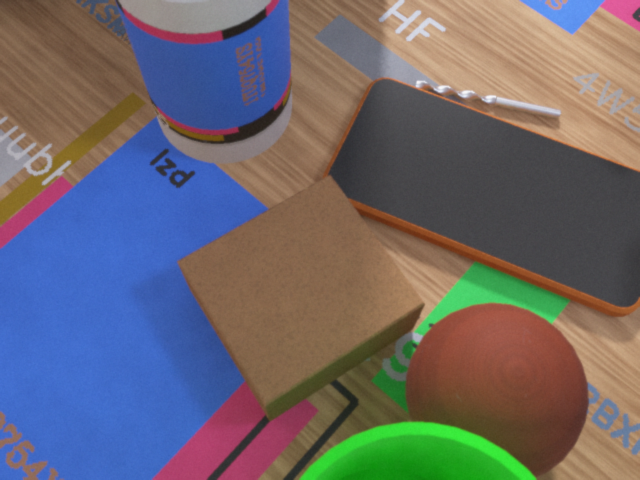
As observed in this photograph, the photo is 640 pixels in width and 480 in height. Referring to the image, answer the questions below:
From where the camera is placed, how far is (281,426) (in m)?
0.27

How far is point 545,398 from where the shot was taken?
21.9 cm

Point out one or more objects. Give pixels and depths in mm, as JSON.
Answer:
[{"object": "phone", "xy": [495, 194], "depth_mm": 306}]

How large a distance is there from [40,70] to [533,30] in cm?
24.1

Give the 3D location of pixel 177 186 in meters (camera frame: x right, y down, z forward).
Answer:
(-0.063, -0.024, 0.314)

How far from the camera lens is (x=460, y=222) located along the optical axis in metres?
0.30

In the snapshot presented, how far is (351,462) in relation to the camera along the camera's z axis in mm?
217

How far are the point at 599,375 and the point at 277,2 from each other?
19.1cm

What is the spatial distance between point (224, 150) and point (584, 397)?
17.5cm

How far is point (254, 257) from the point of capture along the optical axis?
26.4cm

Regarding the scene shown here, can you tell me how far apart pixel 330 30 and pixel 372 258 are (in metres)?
0.14

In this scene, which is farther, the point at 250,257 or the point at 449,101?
the point at 449,101

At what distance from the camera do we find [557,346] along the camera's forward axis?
0.23m

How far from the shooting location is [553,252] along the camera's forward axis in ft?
0.97

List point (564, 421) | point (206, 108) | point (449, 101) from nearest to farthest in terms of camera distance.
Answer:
point (564, 421)
point (206, 108)
point (449, 101)

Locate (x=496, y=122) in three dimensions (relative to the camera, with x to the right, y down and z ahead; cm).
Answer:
(8.0, -5.3, 32.0)

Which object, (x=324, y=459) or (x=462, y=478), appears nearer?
(x=324, y=459)

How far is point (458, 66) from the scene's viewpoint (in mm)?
342
